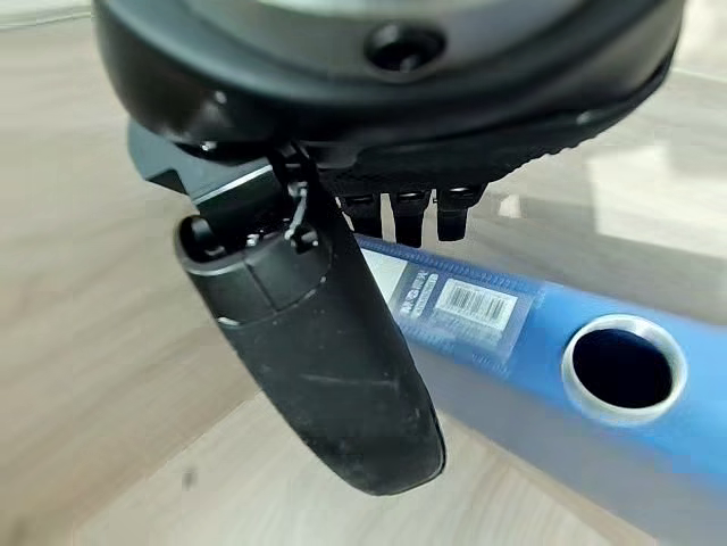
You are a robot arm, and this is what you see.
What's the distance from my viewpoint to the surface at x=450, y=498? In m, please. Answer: ~0.290 m
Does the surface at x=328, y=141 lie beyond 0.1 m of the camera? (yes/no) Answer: no
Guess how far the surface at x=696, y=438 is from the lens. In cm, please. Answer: ~8.5 cm
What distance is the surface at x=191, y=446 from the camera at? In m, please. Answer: ~0.362 m
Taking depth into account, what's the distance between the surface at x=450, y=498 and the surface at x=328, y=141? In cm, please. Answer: ~32.3 cm
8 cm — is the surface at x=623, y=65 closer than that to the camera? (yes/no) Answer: yes
